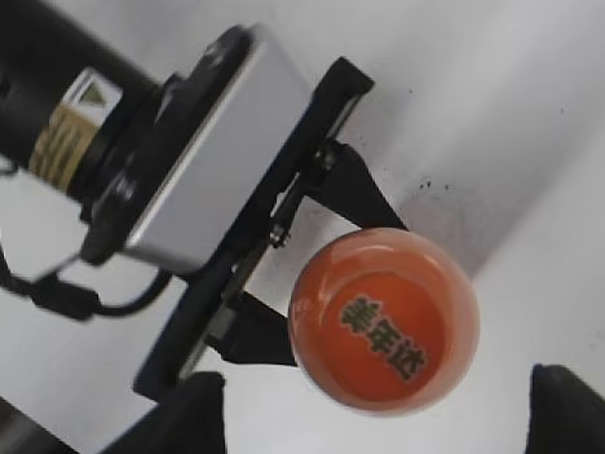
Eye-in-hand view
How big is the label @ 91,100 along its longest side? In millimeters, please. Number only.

45

